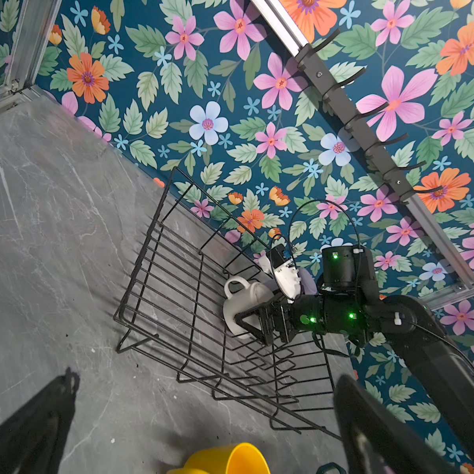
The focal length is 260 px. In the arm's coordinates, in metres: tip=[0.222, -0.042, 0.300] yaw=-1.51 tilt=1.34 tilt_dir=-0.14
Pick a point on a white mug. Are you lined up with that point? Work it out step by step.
White mug: pixel (237, 305)
Going straight down, the gripper lands: below the image
Gap right in the image ≈ 0.275 m
Gap up in the image ≈ 0.254 m
Image right, in the arm's axes = (cos(yaw), sin(yaw)) = (cos(-1.51), sin(-1.51)) = (0.061, -0.998)
Image up, in the arm's axes = (-sin(yaw), cos(yaw)) = (0.998, 0.061)
Move = gap right · image right + gap up · image up = 0.275 · (0.061, -0.998) + 0.254 · (0.998, 0.061) = (0.270, -0.259) m
Target = tip + move = (0.222, -0.042) + (0.270, -0.259) = (0.492, -0.301) m
Distance to move = √(0.270² + (-0.259)²) = 0.374 m
Lined up (within 0.02 m)? 0.374 ≥ 0.02, so no
